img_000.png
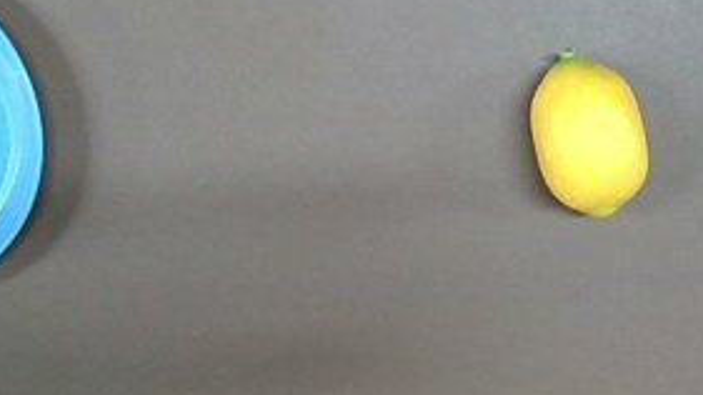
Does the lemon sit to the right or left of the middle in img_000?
right
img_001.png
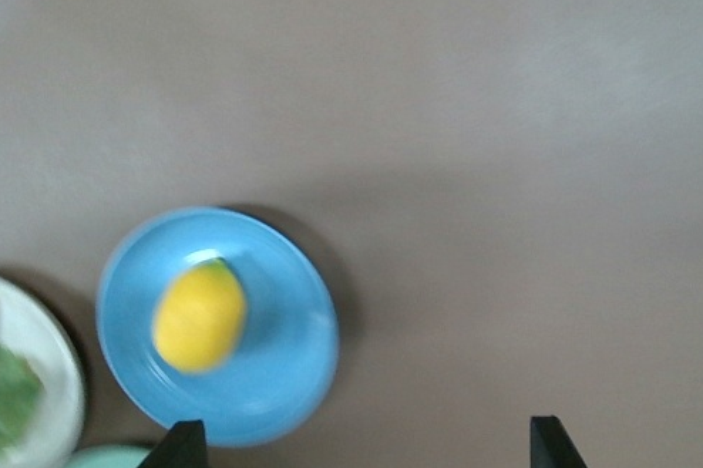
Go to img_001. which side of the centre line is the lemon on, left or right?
left
